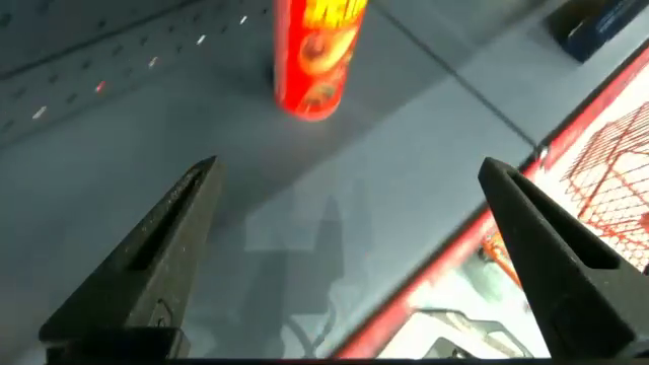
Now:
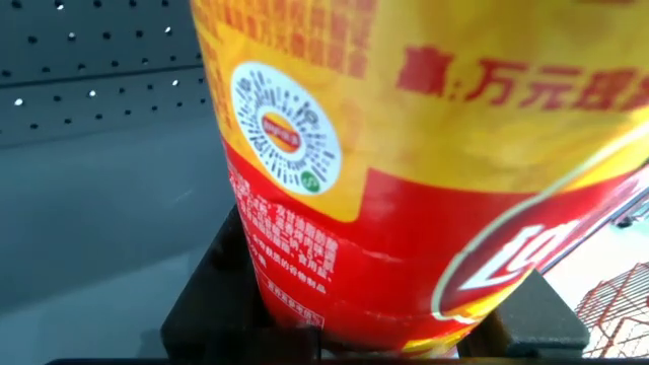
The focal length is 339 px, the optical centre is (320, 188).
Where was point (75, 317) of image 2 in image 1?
[275, 245]
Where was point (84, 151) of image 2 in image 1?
[197, 99]
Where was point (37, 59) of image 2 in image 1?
[144, 16]
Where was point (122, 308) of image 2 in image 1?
[304, 232]
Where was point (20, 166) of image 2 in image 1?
[156, 125]
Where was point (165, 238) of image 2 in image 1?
[307, 170]
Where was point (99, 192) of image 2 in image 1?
[233, 138]
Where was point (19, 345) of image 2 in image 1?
[250, 269]
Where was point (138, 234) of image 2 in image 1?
[284, 171]
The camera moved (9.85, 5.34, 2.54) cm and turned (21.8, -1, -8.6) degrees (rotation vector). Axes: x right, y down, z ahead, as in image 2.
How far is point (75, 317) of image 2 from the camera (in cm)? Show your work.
Match in image 1: (275, 245)
Lens distortion: small
Without the rotation = (275, 245) rotated by (-21.8, 1, 8.6) degrees = (255, 385)
Shift in x = 255 − 75 = 180 px
Pixels from centre = 255 − 320 = -65 px
Depth = (focal length × move right − pixels from centre × move ahead) ÷ shift = (339 × 9.85 − (-65) × 2.54) ÷ 180 = (3339.15 − (-165.1)) ÷ 180 = 3504.25 ÷ 180 = 19.5 cm
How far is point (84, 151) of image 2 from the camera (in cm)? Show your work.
Match in image 1: (197, 99)
Lens distortion: small
Without the rotation = (197, 99) rotated by (-21.8, 1, 8.6) degrees = (212, 214)
Shift in x = 212 − 84 = 128 px
Pixels from centre = 212 − 320 = -108 px
Depth = (focal length × move right − pixels from centre × move ahead) ÷ shift = (339 × 9.85 − (-108) × 2.54) ÷ 128 = (3339.15 − (-274.32)) ÷ 128 = 3613.47 ÷ 128 = 28.2 cm
